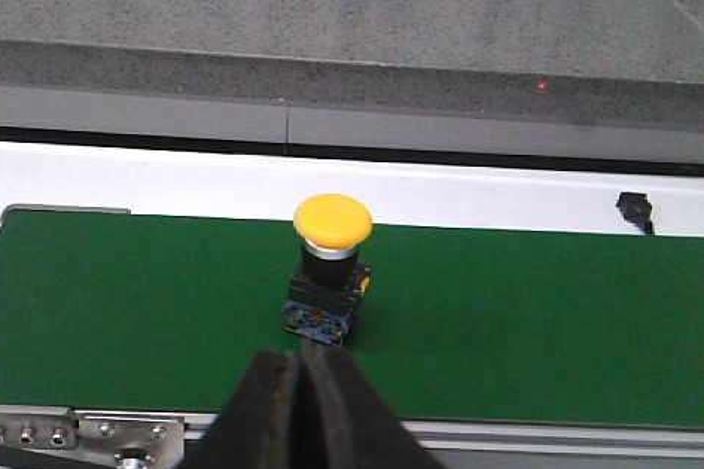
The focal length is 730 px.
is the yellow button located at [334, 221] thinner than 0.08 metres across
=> Yes.
